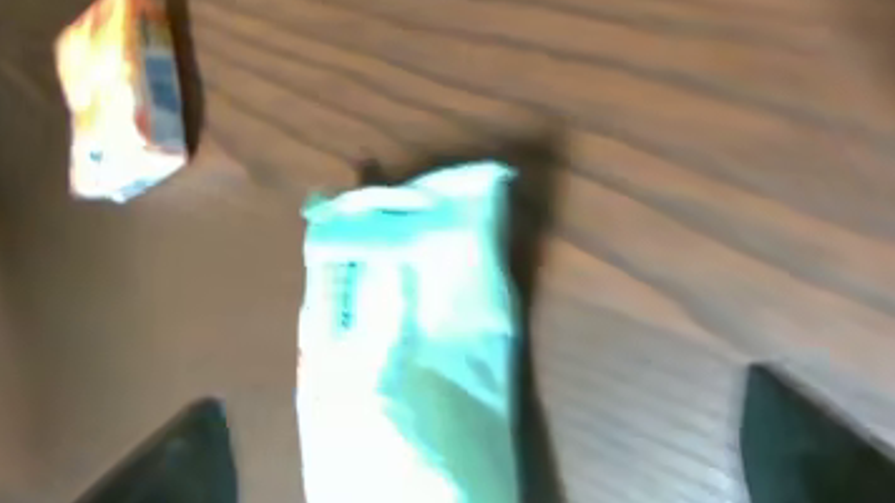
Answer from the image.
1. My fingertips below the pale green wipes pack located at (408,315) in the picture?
Yes.
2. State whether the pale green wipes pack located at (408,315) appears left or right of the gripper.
Left.
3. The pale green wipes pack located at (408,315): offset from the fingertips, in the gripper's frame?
Left 1.4 cm / down 5.4 cm / forward 10.1 cm.
